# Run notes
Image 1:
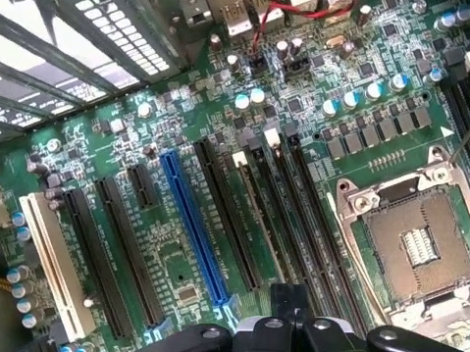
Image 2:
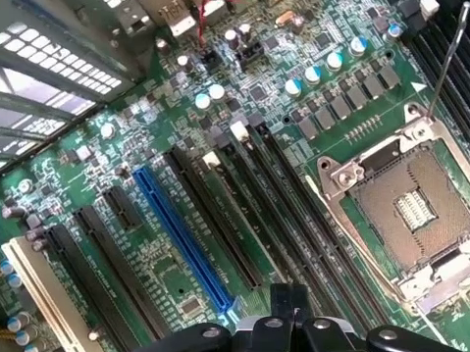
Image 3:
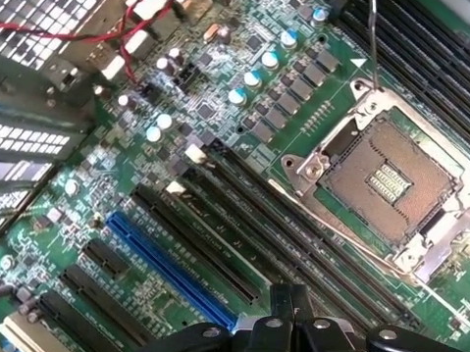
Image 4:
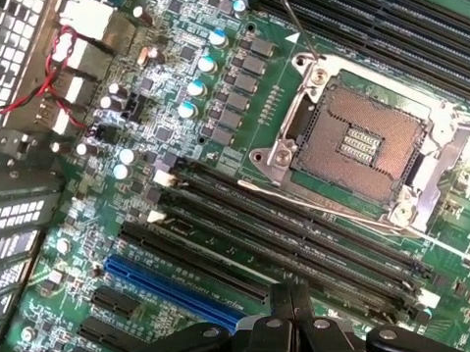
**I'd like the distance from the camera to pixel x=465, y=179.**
roughly 19.7cm

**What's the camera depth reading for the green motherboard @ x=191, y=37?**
roughly 21.5cm

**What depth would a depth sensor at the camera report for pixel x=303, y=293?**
roughly 14.3cm

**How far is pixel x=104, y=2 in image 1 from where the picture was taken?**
roughly 14.2cm

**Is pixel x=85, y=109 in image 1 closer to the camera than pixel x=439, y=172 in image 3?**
nope

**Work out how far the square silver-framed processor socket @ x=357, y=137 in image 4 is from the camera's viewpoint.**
roughly 20.3cm

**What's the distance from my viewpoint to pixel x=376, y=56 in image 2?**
roughly 20.9cm

